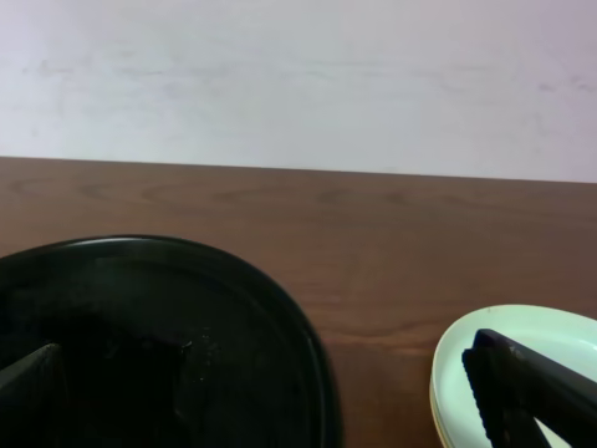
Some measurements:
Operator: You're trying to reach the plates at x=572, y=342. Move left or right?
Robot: right
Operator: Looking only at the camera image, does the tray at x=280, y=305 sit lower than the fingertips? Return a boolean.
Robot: False
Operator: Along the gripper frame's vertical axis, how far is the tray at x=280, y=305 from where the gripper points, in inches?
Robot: 5.4 down
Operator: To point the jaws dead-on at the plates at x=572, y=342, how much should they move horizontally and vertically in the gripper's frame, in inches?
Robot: 9.0 to the right, then 5.1 down
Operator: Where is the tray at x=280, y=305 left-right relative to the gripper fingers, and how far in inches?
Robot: 0.7 to the right
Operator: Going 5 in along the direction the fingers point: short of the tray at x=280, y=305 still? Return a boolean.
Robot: True
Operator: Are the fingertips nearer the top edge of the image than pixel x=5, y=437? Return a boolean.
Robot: True
